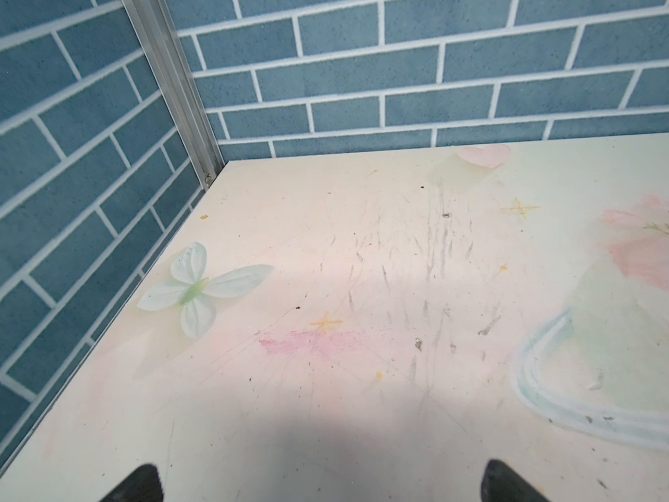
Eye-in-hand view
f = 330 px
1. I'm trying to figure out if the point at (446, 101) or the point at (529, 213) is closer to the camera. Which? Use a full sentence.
Comparing the point at (446, 101) and the point at (529, 213), the smaller distance from the camera belongs to the point at (529, 213).
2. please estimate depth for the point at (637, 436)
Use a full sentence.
The depth of the point at (637, 436) is 16.1 centimeters.
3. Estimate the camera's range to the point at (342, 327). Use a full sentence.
Relative to the camera, the point at (342, 327) sits at a depth of 23.2 centimeters.
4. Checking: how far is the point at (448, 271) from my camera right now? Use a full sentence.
The estimated depth of the point at (448, 271) from the camera is 25.8 centimeters.
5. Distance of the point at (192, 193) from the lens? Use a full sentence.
From the lens, the point at (192, 193) is about 48.1 centimeters away.
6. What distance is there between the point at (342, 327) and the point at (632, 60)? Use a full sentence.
The distance of the point at (342, 327) from the point at (632, 60) is about 38.6 centimeters.
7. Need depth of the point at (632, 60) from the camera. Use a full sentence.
The distance between the lens and the point at (632, 60) is 36.1 centimeters.
